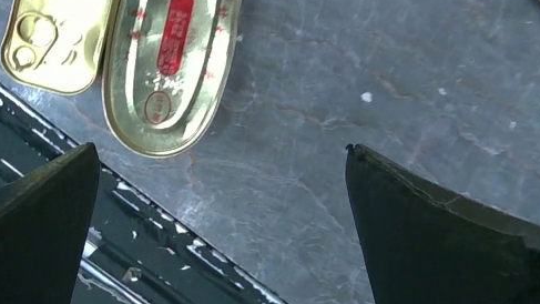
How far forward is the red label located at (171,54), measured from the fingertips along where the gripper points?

~0.104m

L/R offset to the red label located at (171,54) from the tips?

left by 0.030m

